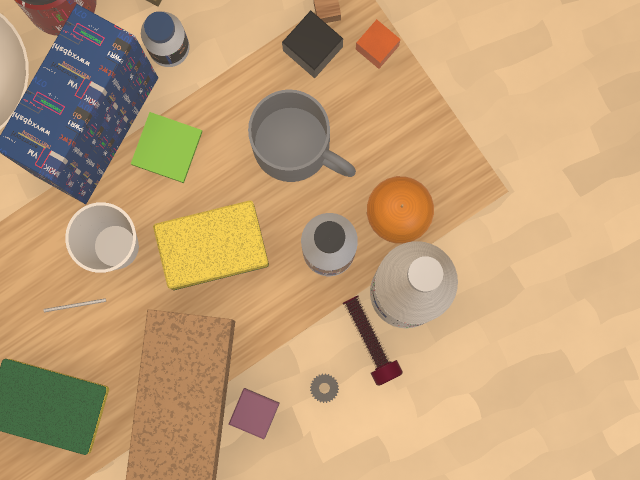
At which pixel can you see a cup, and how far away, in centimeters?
[101, 238], 155.1 centimeters

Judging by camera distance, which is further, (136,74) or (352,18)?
(352,18)

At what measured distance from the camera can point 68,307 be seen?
5.072 feet

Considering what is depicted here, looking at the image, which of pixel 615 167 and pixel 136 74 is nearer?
pixel 136 74

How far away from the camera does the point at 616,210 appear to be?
155.8 centimetres

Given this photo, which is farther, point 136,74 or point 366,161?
point 366,161

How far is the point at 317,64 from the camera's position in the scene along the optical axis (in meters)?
1.525

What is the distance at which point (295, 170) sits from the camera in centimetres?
147.3

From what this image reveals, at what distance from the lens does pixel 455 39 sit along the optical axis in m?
1.575

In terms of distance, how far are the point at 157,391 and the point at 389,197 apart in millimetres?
306

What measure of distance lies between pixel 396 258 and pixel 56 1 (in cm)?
43.1

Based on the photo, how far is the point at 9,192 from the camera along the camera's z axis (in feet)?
5.121

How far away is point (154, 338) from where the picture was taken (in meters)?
1.481

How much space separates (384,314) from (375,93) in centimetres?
25.9

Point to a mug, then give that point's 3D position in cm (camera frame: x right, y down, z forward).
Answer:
[293,137], at (-2.8, -10.9, 156.1)

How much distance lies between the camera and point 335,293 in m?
1.550

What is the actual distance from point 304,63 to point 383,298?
308mm

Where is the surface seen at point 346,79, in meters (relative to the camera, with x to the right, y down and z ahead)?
(0.028, -0.172, 1.570)

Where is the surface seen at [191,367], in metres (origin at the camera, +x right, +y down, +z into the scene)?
(-0.130, 0.129, 1.479)
